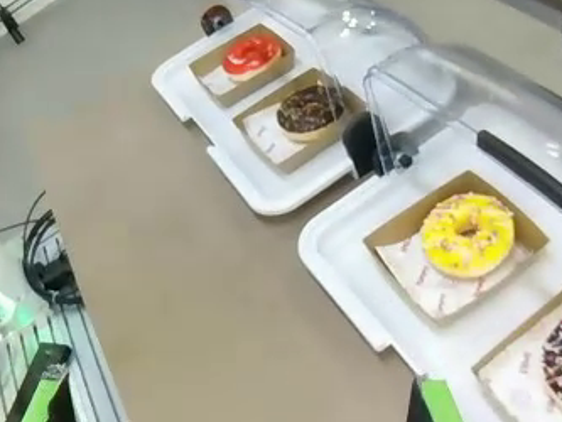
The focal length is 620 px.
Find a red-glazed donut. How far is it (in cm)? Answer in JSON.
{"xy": [248, 56], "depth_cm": 92.0}
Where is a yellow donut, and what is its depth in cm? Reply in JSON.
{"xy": [466, 233], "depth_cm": 58.6}
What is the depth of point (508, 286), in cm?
54.0
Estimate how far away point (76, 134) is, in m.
1.049
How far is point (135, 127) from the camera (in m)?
0.983
